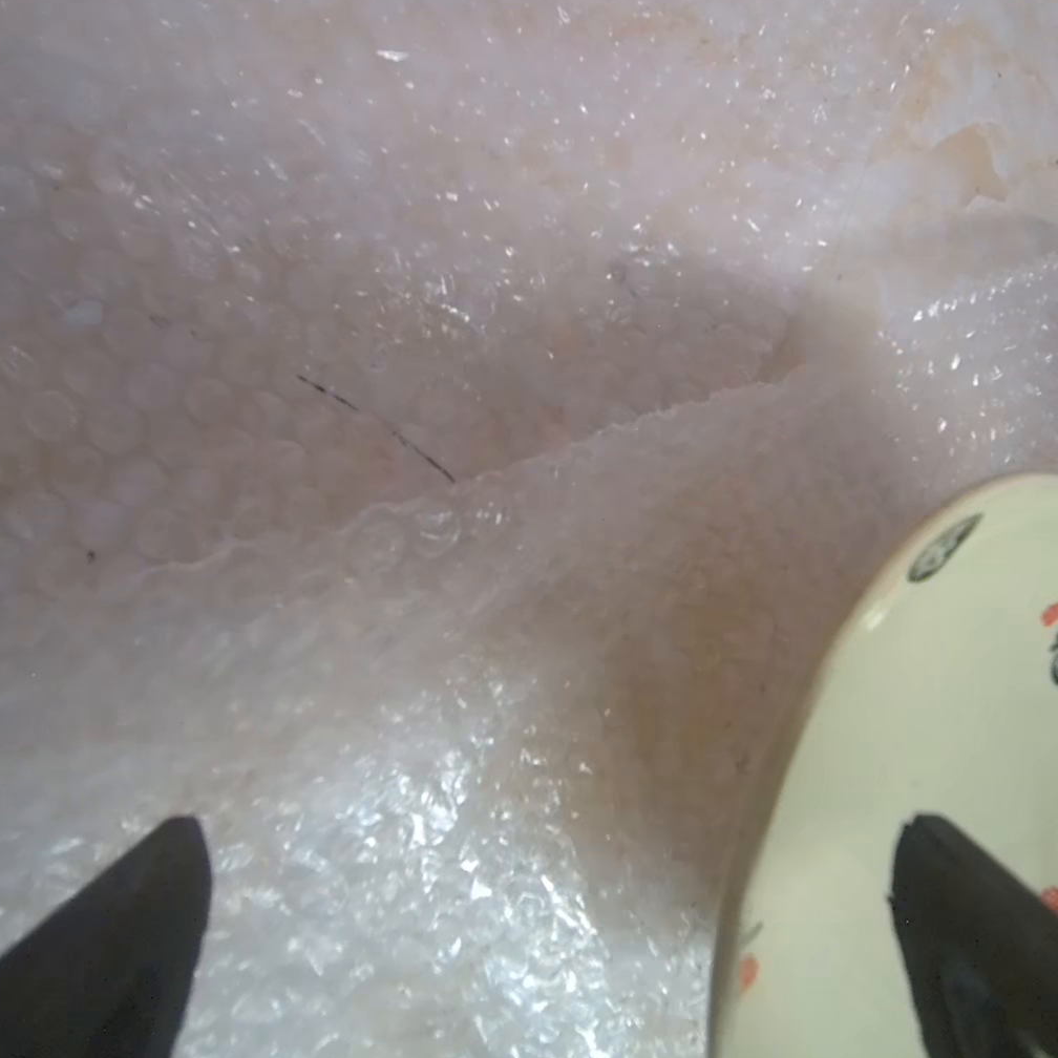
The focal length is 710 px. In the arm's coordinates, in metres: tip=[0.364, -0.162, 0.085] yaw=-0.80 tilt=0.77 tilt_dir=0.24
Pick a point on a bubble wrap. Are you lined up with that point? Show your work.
Bubble wrap: at (293, 709)
Spot straight below the gripper: (406, 750)
Gap right in the image ~ -0.025 m
Gap up in the image ~ 0.010 m
Image right, in the arm's axes = (cos(yaw), sin(yaw)) = (cos(-0.80), sin(-0.80)) = (0.697, -0.717)
Image up, in the arm's axes = (-sin(yaw), cos(yaw)) = (0.717, 0.697)
Move = gap right * image right + gap up * image up = -0.025 * (0.697, -0.717) + 0.010 * (0.717, 0.697) = (-0.010, 0.025) m
Target = tip + move = (0.364, -0.162) + (-0.010, 0.025) = (0.354, -0.137) m
Distance to move = sqrt((-0.010)**2 + 0.025**2) = 0.027 m
Lined up (within 0.02 m)? 0.027 >= 0.02, so no
